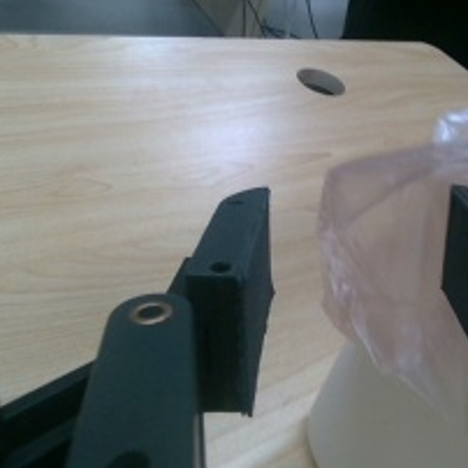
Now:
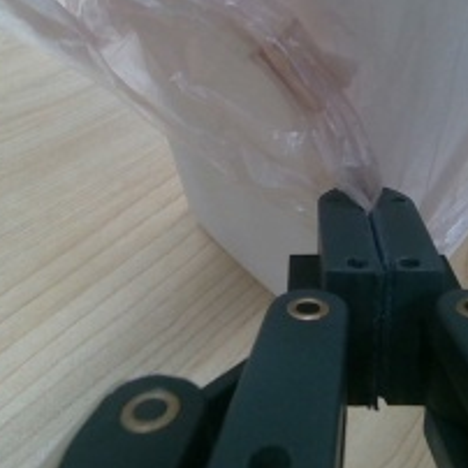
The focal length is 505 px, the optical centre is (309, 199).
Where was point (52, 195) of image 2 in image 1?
hidden
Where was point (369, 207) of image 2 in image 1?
out of view
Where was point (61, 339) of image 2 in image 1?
out of view
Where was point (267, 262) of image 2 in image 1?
out of view
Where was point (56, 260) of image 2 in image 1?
hidden
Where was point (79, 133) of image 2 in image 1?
hidden
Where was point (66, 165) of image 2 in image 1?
hidden
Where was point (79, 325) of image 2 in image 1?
out of view
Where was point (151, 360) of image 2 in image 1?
out of view
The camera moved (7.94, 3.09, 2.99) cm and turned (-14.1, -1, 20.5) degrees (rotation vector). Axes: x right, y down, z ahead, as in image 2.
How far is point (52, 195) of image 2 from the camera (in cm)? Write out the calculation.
In image 1: hidden, so can't triangulate
Depth by eye ≈ 22.2 cm
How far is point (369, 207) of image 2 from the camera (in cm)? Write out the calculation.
In image 1: out of view, so can't triangulate
Depth by eye ≈ 10.9 cm
